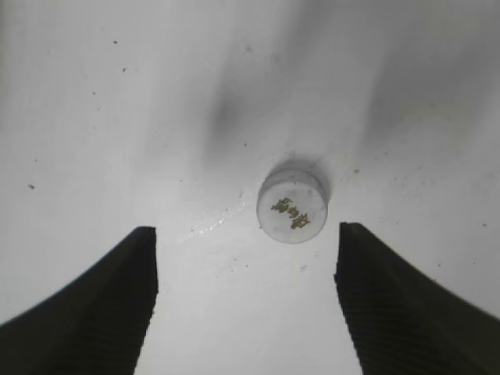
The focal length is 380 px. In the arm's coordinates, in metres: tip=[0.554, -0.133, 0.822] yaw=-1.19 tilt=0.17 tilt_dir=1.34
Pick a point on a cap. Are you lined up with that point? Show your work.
Cap: pixel (292, 207)
Spot straight below the gripper: (258, 209)
Offset right in the image: about 0.014 m
Offset up in the image: about 0.002 m
Image right, in the arm's axes = (cos(yaw), sin(yaw)) = (cos(-1.19), sin(-1.19)) = (0.372, -0.928)
Image up, in the arm's axes = (-sin(yaw), cos(yaw)) = (0.928, 0.372)
Move = offset right * image right + offset up * image up = 0.014 * (0.372, -0.928) + 0.002 * (0.928, 0.372) = (0.007, -0.012) m
Target = tip + move = (0.554, -0.133) + (0.007, -0.012) = (0.561, -0.145) m
Distance to move = sqrt(0.007^2 + (-0.012)^2) = 0.014 m
Lined up (within 0.02 m)? 0.014 < 0.02, so yes
